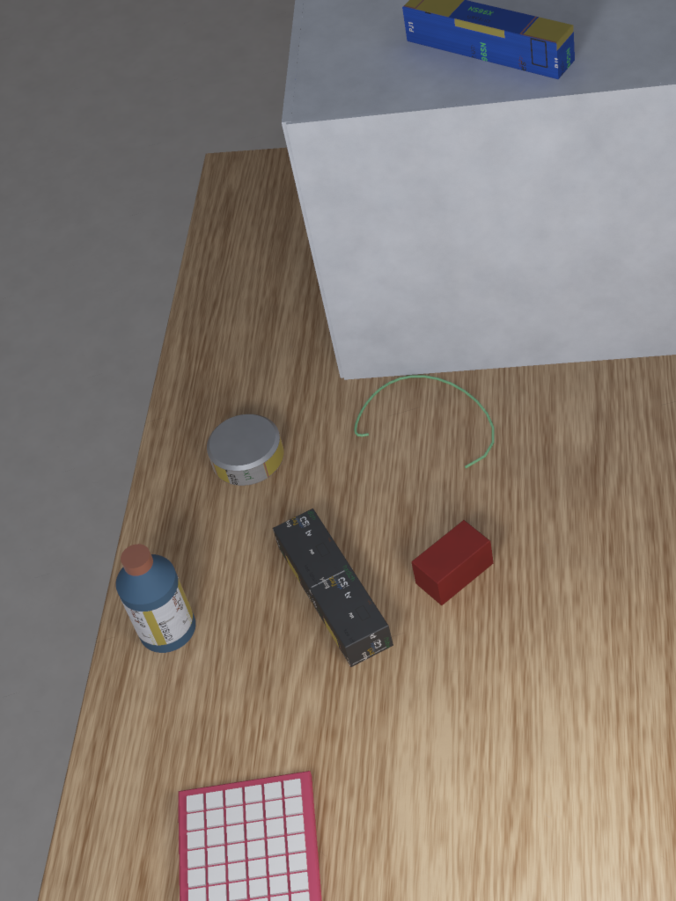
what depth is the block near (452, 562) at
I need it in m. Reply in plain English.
The block near (452, 562) is at a depth of 1.50 m.
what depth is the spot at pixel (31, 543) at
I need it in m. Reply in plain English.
The spot at pixel (31, 543) is at a depth of 2.70 m.
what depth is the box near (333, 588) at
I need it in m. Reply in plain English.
The box near (333, 588) is at a depth of 1.51 m.
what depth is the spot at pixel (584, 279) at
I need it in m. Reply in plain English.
The spot at pixel (584, 279) is at a depth of 1.61 m.
